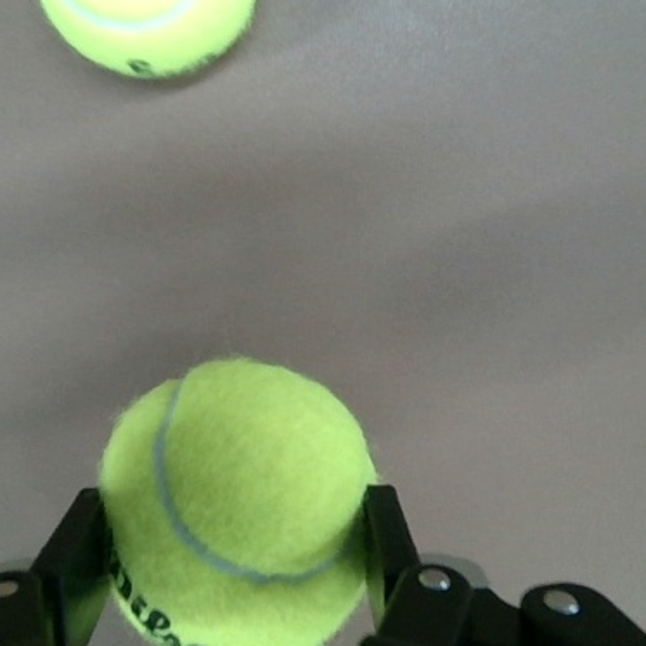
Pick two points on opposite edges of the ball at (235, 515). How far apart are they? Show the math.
Actual span ≈ 5.3 cm
Edges: (111, 531), (362, 500)
Span in the image = √((362 − 111)² + (531 − 500)²) = 253 px
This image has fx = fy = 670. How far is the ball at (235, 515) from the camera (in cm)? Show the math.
Depth = focal length × actual span ÷ span in the image = 670 × 5.3 ÷ 253 = 14.0 cm
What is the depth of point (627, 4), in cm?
22.6
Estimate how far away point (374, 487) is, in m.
0.154
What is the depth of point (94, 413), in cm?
27.7
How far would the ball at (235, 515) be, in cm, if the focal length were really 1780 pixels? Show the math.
Depth = focal length × actual span ÷ span in the image = 1780 × 5.3 ÷ 253 = 37.3 cm
